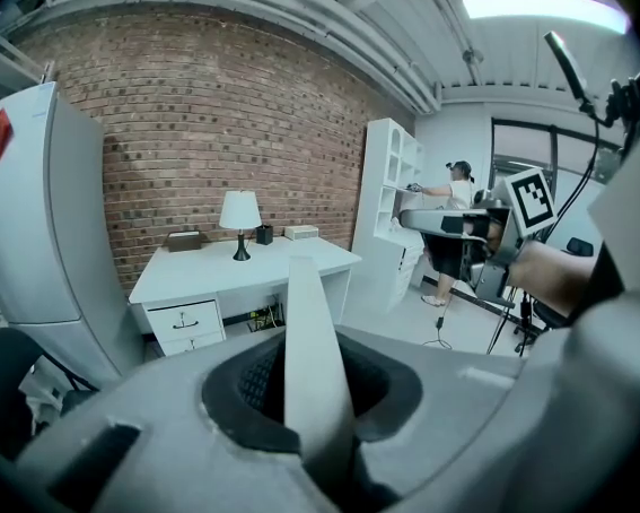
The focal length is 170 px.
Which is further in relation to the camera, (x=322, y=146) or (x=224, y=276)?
(x=322, y=146)

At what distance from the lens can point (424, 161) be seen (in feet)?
7.02

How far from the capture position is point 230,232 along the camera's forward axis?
111.1cm

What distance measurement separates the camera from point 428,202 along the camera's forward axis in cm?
204.4

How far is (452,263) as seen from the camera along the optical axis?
205 millimetres

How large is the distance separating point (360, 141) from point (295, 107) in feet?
2.63

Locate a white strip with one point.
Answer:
[309, 296]

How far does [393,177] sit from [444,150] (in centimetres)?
125.9

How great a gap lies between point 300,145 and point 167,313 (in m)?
1.39

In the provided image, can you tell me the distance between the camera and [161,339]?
552 millimetres

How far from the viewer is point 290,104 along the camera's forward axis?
986 mm

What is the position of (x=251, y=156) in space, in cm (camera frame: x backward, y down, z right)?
(-99.4, -68.5, -46.8)

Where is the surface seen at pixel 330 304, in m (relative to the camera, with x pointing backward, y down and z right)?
(-1.394, 0.398, 0.086)

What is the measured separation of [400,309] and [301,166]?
1.78 meters

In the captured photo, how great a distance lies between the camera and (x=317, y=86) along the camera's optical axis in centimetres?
103.1

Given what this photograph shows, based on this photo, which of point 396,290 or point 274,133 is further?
point 396,290

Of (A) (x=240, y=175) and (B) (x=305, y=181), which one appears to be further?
(B) (x=305, y=181)

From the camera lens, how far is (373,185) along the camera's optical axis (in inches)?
61.96
